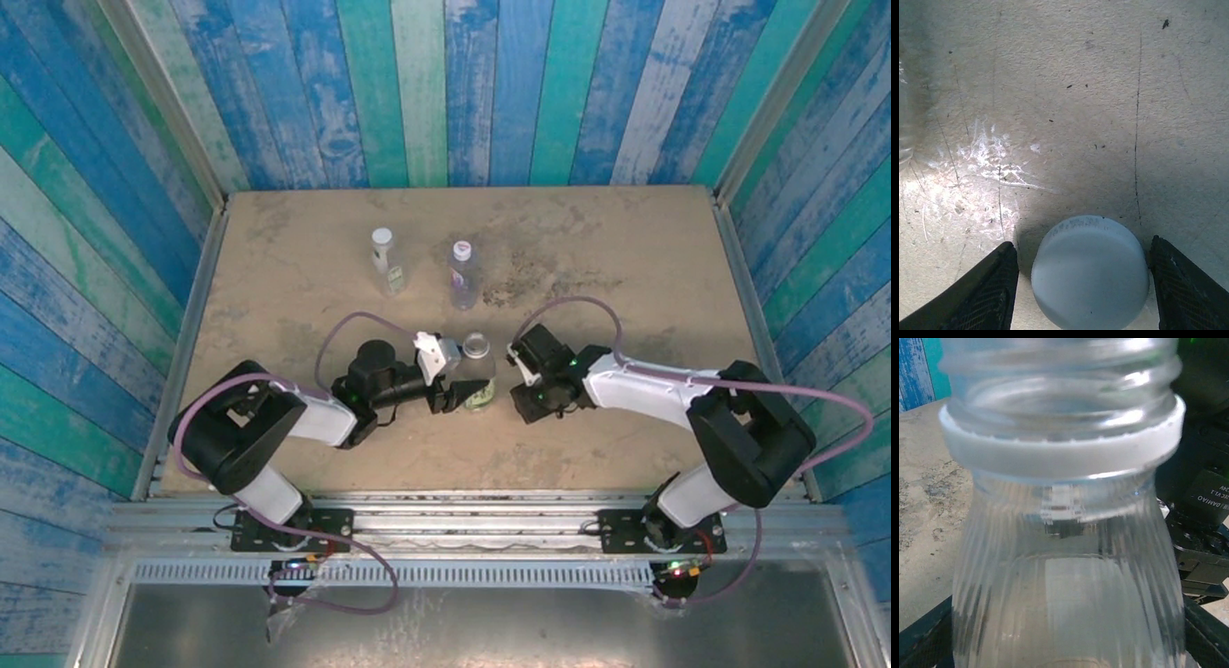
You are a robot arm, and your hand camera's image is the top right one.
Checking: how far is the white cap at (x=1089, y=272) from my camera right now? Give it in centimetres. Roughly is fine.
~9 cm

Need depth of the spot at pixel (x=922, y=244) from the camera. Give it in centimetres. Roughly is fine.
~10 cm

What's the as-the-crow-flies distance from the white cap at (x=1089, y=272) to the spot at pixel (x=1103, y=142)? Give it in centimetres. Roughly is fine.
~4 cm

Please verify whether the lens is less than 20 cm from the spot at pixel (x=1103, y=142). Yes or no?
Yes

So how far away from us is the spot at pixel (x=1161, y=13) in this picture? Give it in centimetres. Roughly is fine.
~8 cm

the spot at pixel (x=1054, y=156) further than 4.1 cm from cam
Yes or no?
Yes

